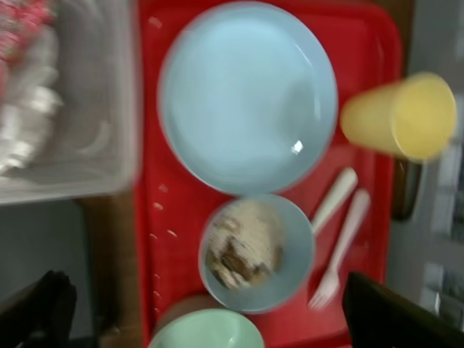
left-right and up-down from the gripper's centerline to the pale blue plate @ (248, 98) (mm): 40 right, 0 up
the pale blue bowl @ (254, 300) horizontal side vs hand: right
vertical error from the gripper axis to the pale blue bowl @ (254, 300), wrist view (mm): 185 down
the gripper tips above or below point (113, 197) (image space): below
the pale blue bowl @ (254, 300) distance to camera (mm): 323
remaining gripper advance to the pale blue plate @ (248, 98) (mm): 257
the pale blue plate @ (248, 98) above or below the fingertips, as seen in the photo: above
